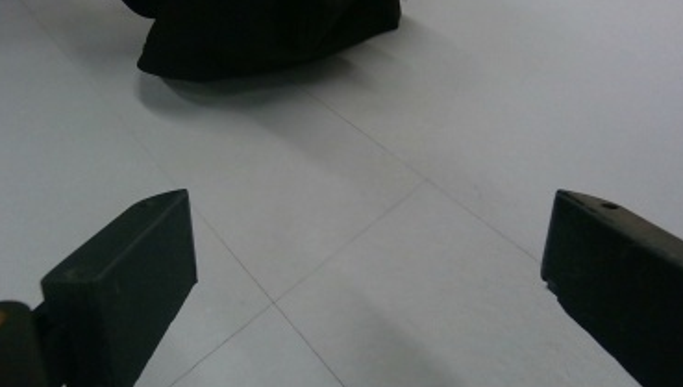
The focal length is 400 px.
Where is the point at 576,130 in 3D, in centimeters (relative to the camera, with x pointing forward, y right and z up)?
(22.1, 12.8, 3.4)

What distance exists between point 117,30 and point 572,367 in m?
0.330

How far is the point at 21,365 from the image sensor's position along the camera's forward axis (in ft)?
0.176

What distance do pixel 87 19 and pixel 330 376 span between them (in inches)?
11.91

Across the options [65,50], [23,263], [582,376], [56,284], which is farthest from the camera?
[65,50]

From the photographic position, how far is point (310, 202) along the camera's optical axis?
19.2 cm

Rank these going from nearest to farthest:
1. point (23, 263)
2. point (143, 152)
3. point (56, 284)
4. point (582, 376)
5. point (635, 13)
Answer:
point (56, 284), point (582, 376), point (23, 263), point (143, 152), point (635, 13)

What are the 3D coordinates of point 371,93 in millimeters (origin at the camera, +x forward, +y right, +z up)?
(239, 17, 60)

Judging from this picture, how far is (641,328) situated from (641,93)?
234mm

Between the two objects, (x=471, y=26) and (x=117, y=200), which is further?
(x=471, y=26)

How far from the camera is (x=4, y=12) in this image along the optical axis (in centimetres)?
29.0

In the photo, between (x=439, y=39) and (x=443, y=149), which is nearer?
(x=443, y=149)

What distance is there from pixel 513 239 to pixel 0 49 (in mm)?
340

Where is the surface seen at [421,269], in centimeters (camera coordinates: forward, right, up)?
(17.1, 3.3, -3.2)

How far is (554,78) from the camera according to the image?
0.247 m

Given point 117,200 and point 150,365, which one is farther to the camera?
point 117,200

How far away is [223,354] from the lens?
15.0 centimetres

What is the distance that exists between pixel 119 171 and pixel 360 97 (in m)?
0.138

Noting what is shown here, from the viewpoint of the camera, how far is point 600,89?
24.1 centimetres

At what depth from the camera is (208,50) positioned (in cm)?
21.7

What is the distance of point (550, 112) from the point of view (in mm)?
229

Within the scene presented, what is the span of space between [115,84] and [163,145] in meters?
0.068

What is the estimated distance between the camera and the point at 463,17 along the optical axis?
0.949 feet
